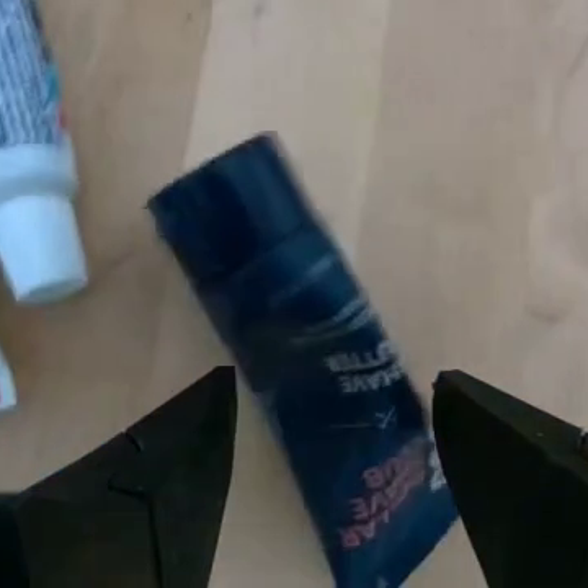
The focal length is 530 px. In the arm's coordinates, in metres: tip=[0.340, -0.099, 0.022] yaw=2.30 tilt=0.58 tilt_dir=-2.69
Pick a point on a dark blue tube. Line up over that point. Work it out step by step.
Dark blue tube: pixel (311, 433)
Going straight down, the gripper lands at: (332, 388)
Error right in the image ≈ -0.006 m
Error up in the image ≈ -0.008 m
Image right, in the arm's axes = (cos(yaw), sin(yaw)) = (cos(2.30), sin(2.30)) = (-0.666, 0.746)
Image up, in the arm's axes = (-sin(yaw), cos(yaw)) = (-0.746, -0.666)
Move = error right × image right + error up × image up = -0.006 × (-0.666, 0.746) + (-0.008) × (-0.746, -0.666) = (0.010, 0.001) m
New position = tip + move = (0.340, -0.099) + (0.010, 0.001) = (0.350, -0.098) m
Length of the move = √(0.010² + 0.001²) = 0.010 m
Lined up before moving (within 0.02 m)? 0.010 < 0.02, so yes
